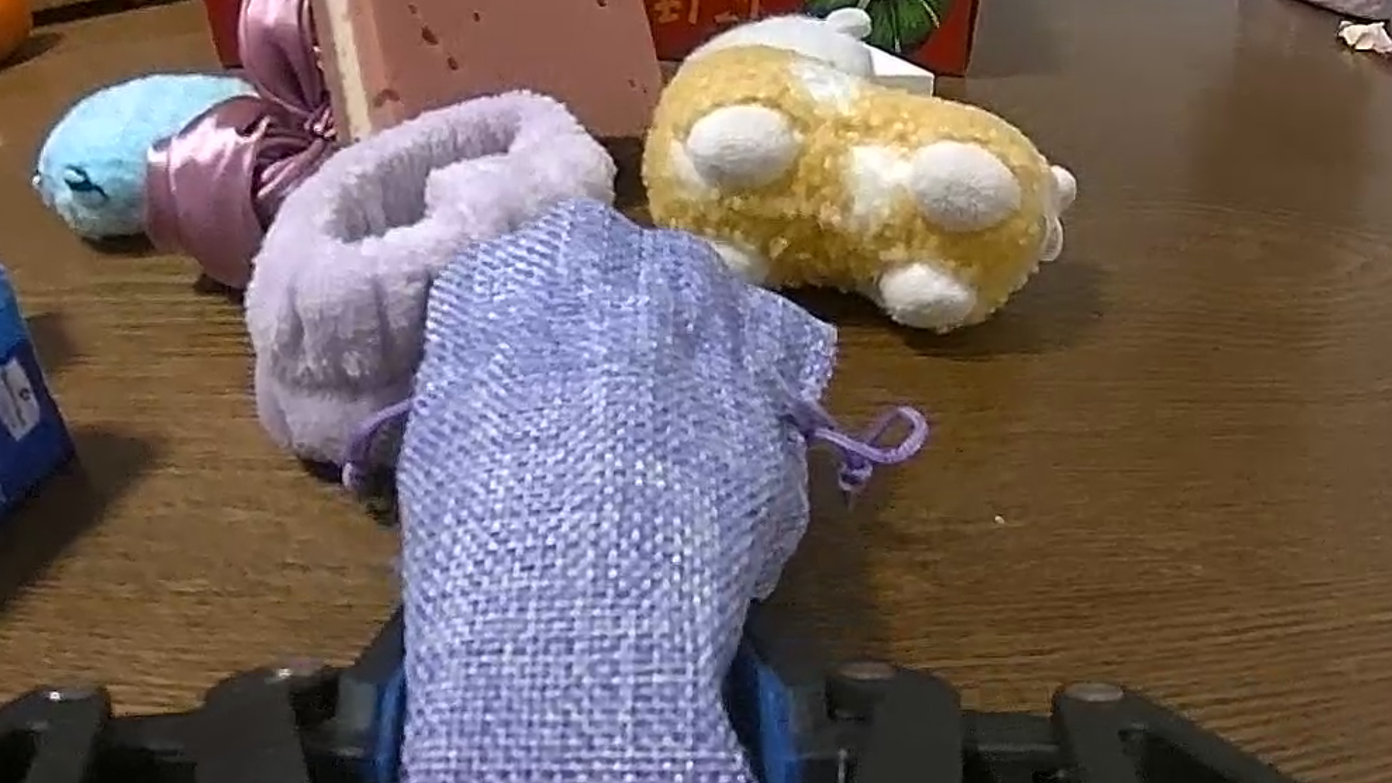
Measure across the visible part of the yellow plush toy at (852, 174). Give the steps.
Physical size: about 9.9 cm
Edge pixels: (678, 71), (1029, 278)
Size in the image = sqrt((1029 - 678)^2 + (278 - 71)^2) = 407 px
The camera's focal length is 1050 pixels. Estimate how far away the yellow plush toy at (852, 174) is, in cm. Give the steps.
Distance = focal length * physical size / size in the image = 1050 * 9.9 / 407 = 25.5 cm
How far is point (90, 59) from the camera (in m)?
0.492
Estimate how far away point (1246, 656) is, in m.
0.166
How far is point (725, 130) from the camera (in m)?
0.233
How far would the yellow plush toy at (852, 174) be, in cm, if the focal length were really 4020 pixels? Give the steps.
Distance = focal length * physical size / size in the image = 4020 * 9.9 / 407 = 97.8 cm
